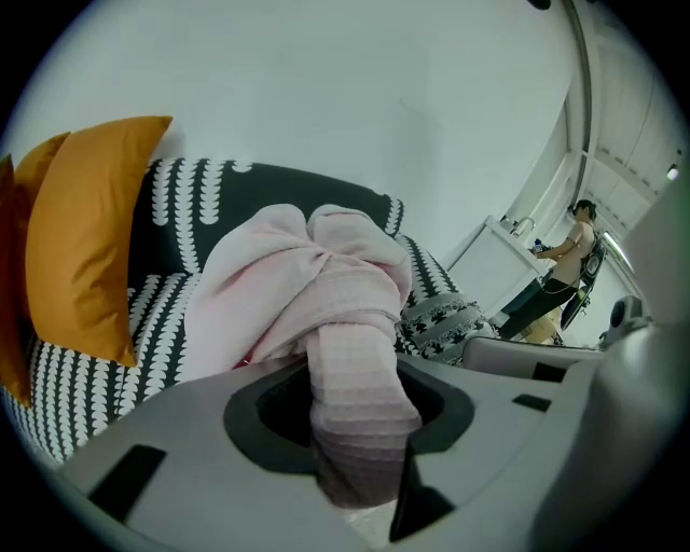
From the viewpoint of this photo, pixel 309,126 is thirty-three centimetres away.
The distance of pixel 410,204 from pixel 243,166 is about fifty-eight centimetres.
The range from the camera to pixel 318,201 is forty-two centimetres.
